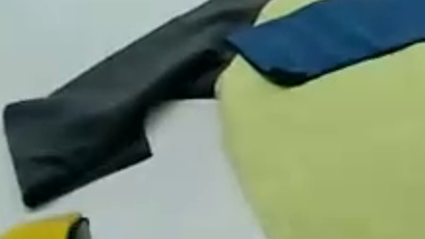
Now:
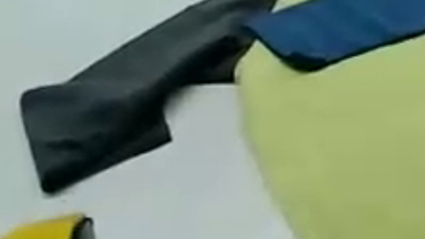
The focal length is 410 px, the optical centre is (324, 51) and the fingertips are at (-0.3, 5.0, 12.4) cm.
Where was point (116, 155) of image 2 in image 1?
[97, 170]
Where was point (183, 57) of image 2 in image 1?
[169, 67]
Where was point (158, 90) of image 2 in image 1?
[141, 103]
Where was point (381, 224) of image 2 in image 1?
out of view
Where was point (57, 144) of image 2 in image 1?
[40, 159]
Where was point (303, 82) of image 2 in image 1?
[284, 96]
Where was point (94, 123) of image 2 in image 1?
[77, 137]
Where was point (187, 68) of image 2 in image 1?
[170, 81]
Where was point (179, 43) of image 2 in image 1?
[168, 52]
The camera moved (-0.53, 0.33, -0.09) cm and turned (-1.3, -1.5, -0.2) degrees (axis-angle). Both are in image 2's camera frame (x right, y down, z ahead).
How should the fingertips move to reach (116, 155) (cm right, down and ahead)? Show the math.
Match in image 1: (97, 170)
Lens distortion: too large to triangulate
Depth by eye ~ 24.4 cm
Right of the camera ~ -14.0 cm
Down from the camera ~ 7.0 cm
Offset = (right, down, depth) - fingertips = (-14.0, 7.0, 24.4) - (-0.3, 5.0, 12.4) = (-13.7, 2.0, 12.0) cm
Between the fingers? no
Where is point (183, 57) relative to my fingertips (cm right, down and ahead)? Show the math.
Match in image 1: (169, 67)
Lens distortion: small
Corrected for the turn = (169, 67) rotated by (1.3, 1.5, 0.2) degrees = (181, 57)
Parallax in x = 181 - 183 = -2 px, too small to triangulate
Depth by eye ~ 31.2 cm
Right of the camera ~ -11.2 cm
Down from the camera ~ 0.4 cm
Offset = (right, down, depth) - fingertips = (-11.2, 0.4, 31.2) - (-0.3, 5.0, 12.4) = (-10.9, -4.6, 18.8) cm
Between the fingers? no
